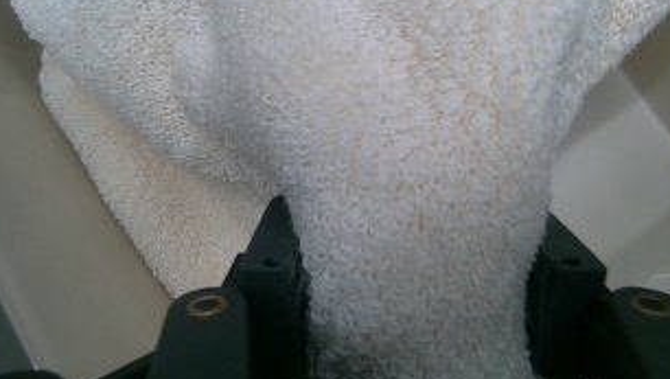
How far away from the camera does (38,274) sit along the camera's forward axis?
0.106 metres

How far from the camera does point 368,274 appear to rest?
0.244ft

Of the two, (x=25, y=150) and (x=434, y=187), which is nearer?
(x=434, y=187)

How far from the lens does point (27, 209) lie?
0.115 m

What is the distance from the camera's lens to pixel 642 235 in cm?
16.1

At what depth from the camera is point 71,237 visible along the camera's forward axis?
12.4 centimetres

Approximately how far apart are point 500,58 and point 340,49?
0.026 metres

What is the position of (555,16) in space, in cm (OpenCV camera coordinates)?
(3.5, -2.8, 7.5)

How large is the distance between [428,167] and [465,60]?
0.060 ft

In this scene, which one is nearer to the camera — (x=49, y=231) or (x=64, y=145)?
(x=49, y=231)

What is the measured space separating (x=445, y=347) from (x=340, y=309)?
0.017 m

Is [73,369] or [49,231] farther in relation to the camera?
[49,231]

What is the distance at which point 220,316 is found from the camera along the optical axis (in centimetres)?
6.7

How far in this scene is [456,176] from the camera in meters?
0.073

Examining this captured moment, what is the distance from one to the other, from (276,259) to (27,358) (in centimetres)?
5.6

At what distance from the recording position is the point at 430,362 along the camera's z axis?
73 millimetres

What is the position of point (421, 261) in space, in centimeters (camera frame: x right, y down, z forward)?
(1.3, 1.1, 7.3)

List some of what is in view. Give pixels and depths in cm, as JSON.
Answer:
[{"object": "towel", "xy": [414, 266], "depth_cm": 7.3}]
